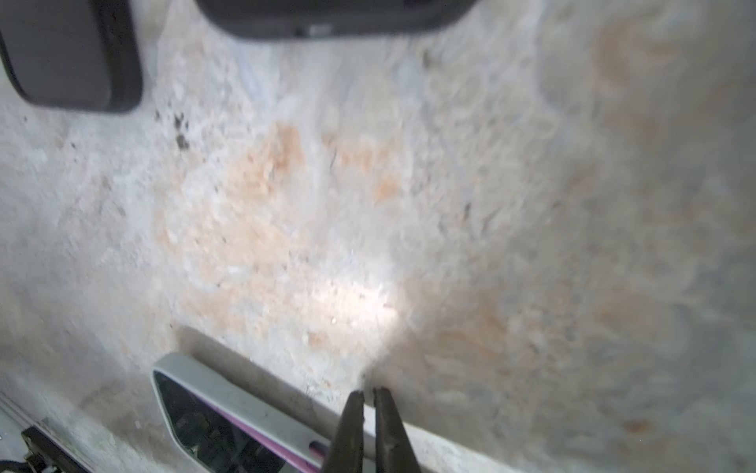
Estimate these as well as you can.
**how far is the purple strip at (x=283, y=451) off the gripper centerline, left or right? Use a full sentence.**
The side offset from the fingertips to the purple strip at (x=283, y=451) works out to 3.1cm left.

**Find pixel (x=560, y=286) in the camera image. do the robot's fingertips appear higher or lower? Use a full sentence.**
The robot's fingertips are lower in the camera image.

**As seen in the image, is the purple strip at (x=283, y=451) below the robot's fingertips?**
Yes.

